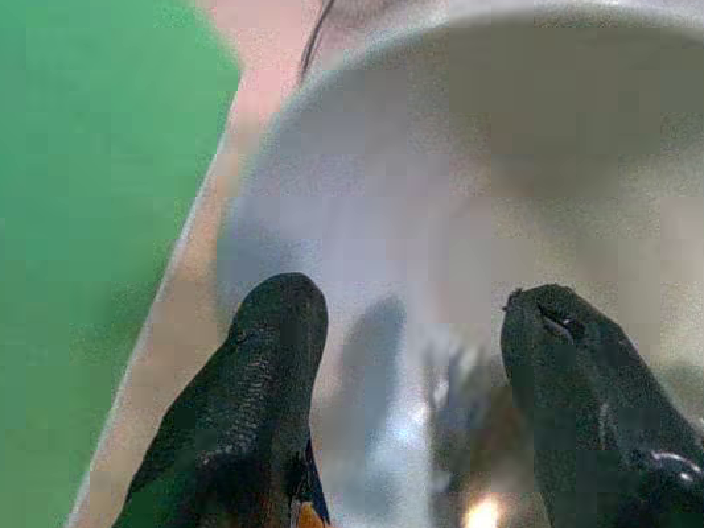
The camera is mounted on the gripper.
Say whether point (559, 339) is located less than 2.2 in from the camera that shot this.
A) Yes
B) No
B
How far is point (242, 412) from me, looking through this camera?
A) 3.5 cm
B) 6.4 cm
B
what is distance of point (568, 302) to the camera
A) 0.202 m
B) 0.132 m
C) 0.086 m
C
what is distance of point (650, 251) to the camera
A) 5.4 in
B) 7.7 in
A
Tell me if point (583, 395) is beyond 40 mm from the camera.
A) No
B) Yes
B
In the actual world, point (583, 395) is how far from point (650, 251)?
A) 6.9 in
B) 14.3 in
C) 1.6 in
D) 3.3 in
D
